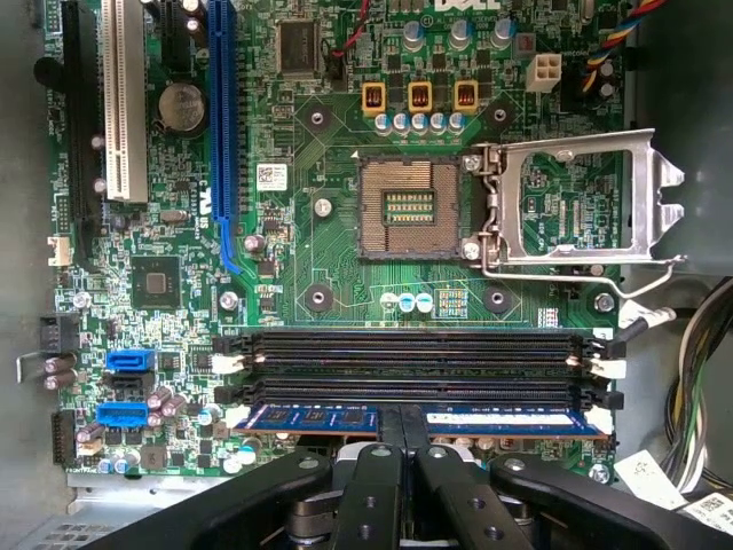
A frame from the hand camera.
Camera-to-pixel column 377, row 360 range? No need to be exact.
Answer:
about 19 cm
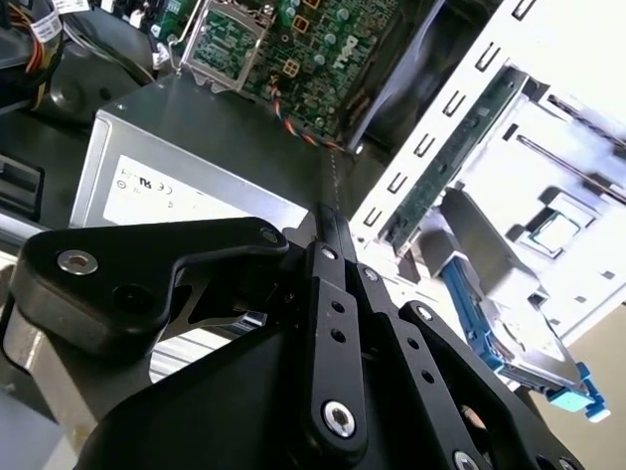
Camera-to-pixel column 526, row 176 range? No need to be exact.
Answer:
about 37 cm
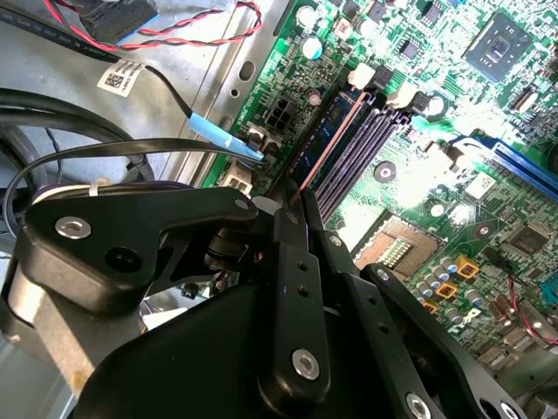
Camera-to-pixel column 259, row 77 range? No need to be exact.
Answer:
about 16 cm
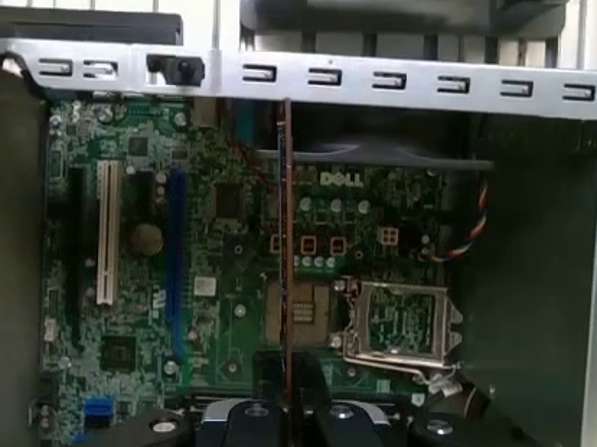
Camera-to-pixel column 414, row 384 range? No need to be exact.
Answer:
about 37 cm
